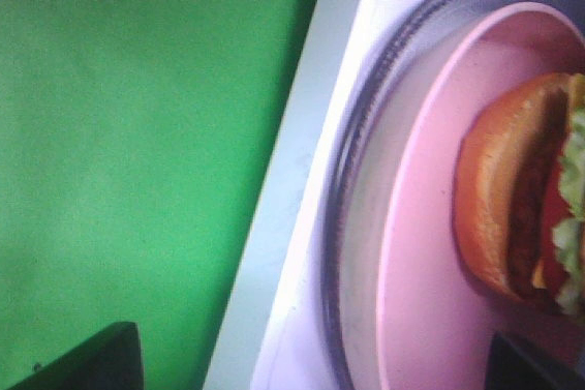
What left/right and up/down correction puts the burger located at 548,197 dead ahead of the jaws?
8.8 cm right and 1.3 cm up.

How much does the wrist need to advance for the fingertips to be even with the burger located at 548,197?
8.7 cm in the pointing direction.

